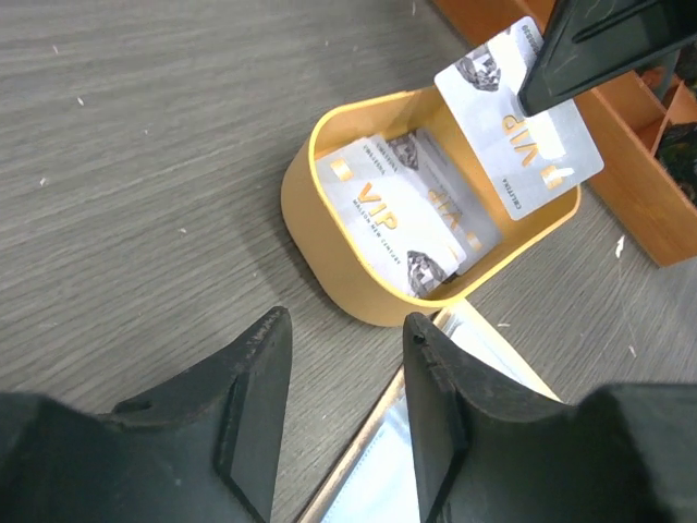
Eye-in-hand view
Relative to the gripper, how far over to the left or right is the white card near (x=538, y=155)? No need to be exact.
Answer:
right: 10 centimetres
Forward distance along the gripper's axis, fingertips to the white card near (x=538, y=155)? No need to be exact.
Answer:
11 centimetres
